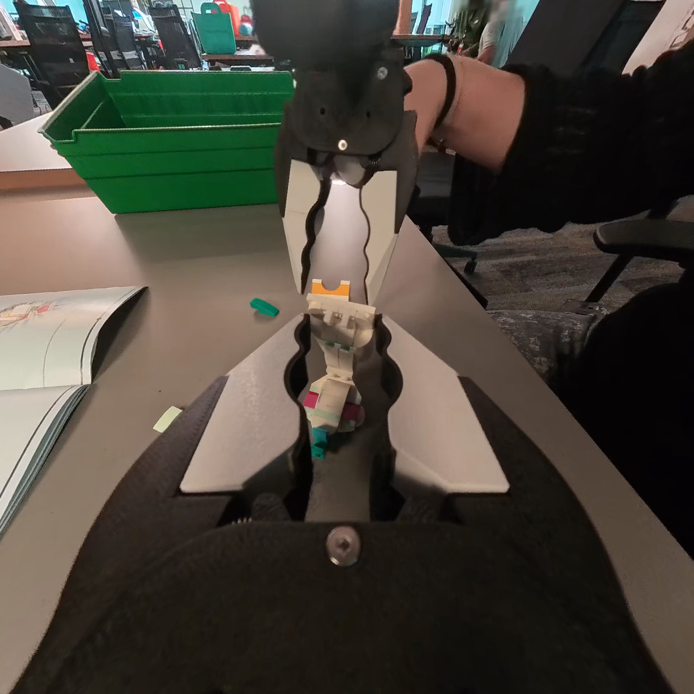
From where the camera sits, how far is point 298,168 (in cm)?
20.8

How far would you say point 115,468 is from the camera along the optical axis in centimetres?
17.0

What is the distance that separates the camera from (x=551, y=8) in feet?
2.735

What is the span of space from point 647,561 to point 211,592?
0.203m

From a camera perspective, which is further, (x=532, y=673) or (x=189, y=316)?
(x=189, y=316)

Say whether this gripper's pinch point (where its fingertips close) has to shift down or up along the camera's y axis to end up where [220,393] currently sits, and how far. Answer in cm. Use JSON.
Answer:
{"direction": "down", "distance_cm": 2.9}

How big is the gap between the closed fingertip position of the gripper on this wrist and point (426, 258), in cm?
21.4

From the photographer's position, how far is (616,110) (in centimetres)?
23.3

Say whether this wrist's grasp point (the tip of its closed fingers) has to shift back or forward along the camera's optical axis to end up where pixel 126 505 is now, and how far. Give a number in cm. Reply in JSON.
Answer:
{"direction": "back", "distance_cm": 9.3}

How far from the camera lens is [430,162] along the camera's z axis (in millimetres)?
1128

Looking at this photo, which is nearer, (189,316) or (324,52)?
(324,52)

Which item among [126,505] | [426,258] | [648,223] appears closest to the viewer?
[126,505]

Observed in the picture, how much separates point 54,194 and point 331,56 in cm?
56.5

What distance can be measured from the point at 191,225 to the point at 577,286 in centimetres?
170.4

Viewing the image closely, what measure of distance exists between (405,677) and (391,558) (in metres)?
0.013

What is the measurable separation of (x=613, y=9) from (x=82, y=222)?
1131 millimetres

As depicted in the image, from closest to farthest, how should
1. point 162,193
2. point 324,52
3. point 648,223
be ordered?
point 324,52
point 162,193
point 648,223

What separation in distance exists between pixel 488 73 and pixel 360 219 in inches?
7.58

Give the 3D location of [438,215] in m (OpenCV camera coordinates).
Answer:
(0.296, -0.425, 0.942)

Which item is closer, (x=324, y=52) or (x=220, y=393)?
(x=220, y=393)

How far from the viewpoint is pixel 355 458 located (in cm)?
17.5

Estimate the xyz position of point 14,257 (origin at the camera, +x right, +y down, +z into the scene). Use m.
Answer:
(-0.371, -0.099, 0.325)

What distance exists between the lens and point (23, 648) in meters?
0.120

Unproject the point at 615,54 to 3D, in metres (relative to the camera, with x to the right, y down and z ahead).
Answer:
(2.055, -2.235, 2.227)

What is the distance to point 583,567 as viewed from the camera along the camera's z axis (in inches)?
2.01

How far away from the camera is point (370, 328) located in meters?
0.136

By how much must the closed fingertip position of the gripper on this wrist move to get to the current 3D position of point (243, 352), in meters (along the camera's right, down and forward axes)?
(-0.082, 0.020, 0.080)
